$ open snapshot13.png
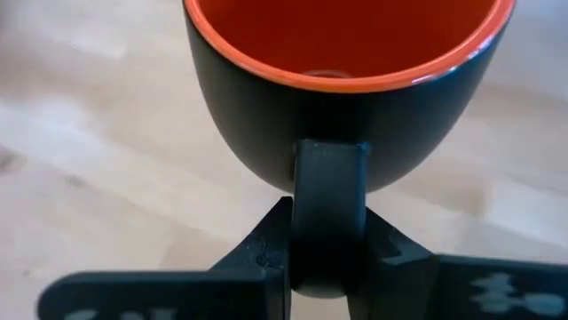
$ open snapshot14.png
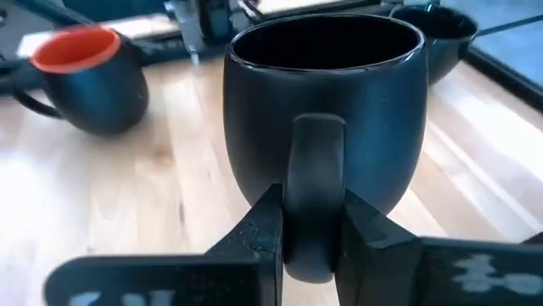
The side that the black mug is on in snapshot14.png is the left.
